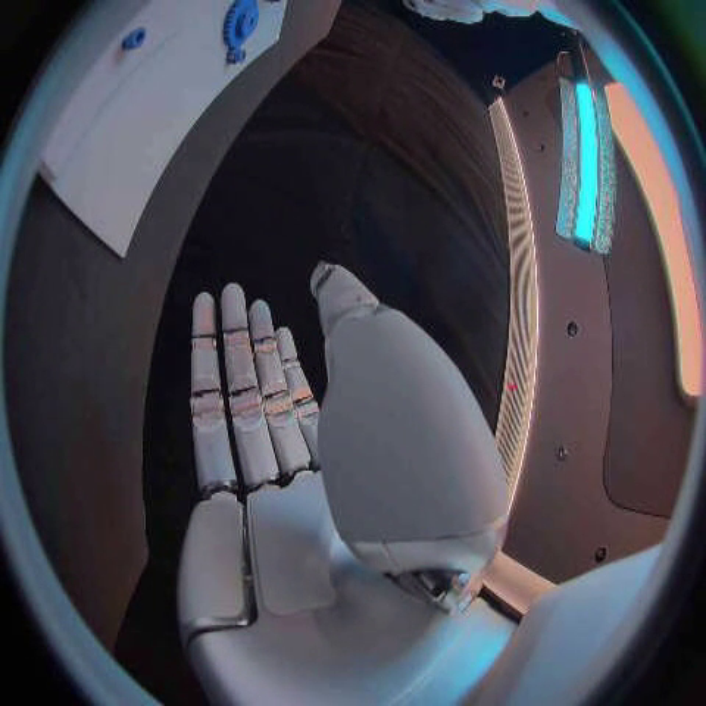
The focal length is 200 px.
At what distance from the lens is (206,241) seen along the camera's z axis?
0.845ft

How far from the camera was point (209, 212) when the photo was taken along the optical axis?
255mm

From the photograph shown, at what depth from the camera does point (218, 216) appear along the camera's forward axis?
0.266 metres

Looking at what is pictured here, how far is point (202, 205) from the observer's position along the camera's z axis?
245mm
